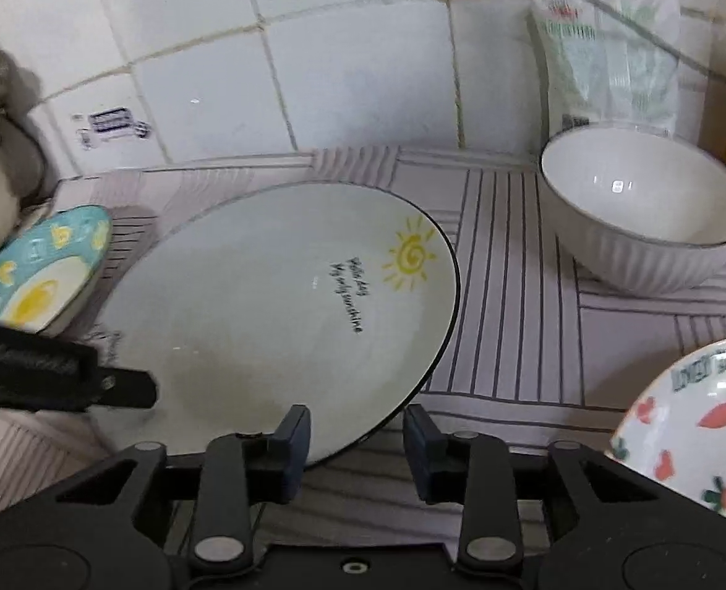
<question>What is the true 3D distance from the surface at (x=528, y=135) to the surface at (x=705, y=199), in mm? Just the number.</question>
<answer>165</answer>
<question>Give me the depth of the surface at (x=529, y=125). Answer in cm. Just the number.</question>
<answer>33</answer>
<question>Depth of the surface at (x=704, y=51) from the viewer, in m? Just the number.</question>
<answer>0.23</answer>
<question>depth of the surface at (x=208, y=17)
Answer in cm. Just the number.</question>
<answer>32</answer>
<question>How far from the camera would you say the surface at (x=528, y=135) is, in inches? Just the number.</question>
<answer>13</answer>
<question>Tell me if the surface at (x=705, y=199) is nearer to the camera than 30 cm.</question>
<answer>Yes</answer>
